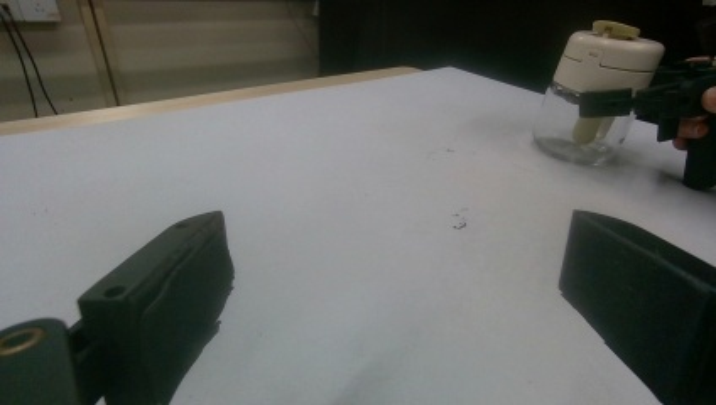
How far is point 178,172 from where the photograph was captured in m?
0.29

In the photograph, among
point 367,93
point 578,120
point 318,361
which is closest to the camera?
point 318,361

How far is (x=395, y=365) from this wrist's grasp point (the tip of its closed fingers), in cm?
8.4

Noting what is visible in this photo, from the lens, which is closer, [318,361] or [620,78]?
[318,361]

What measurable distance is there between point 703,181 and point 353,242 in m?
0.34

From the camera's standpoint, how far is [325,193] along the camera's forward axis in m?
0.28

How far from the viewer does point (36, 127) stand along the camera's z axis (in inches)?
13.51

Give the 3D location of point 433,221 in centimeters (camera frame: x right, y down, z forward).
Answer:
(5.4, 1.4, 26.3)

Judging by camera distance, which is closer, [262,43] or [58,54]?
[58,54]

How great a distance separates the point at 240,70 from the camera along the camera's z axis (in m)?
1.58

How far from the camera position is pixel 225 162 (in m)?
0.31

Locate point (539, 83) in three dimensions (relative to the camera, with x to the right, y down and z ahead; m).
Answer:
(0.351, -0.231, 0.706)

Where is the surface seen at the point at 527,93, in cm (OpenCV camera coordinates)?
(27.4, -17.6, 58.9)

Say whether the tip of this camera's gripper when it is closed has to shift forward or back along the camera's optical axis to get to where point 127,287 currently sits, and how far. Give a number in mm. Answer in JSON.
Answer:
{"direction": "back", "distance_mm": 55}

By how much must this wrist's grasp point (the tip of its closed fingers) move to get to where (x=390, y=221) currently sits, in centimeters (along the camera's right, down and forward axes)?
(1.3, 0.6, 14.4)

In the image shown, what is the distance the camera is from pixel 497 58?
78.0 cm

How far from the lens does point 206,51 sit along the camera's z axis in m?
1.45

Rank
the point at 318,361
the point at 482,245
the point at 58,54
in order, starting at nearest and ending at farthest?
the point at 318,361 → the point at 482,245 → the point at 58,54

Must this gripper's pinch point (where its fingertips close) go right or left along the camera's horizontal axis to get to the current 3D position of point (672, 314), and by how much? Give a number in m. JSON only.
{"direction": "right", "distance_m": 0.044}

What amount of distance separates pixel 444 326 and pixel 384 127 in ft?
0.86

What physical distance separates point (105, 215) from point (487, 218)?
0.26 m

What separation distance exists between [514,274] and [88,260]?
246 mm

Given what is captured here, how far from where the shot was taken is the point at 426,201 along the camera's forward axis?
28.3cm

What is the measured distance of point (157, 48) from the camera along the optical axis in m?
1.32

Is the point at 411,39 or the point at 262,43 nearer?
the point at 411,39

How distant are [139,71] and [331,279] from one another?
1.45 m

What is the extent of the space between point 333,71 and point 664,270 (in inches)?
62.61
